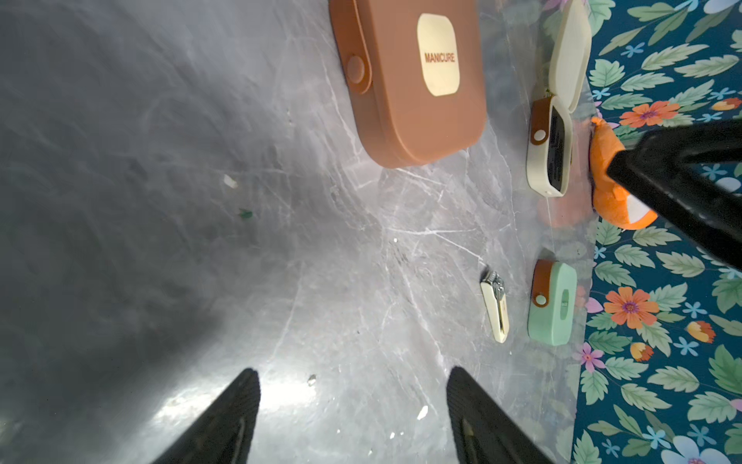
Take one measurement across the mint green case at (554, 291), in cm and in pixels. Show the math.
True span ~ 10.2 cm
Edge pixels: (546, 343), (559, 262)
Span in the image = sqrt((559 - 546)**2 + (343 - 262)**2) = 82 px
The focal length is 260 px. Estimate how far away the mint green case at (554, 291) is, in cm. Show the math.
Distance from the camera = focal length * true span / span in the image = 260 * 10.2 / 82 = 32.3 cm
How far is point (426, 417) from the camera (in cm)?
20.9
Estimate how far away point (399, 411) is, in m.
0.19
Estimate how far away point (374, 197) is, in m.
0.16
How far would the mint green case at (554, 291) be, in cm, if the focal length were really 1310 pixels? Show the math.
Distance from the camera = focal length * true span / span in the image = 1310 * 10.2 / 82 = 163.0 cm
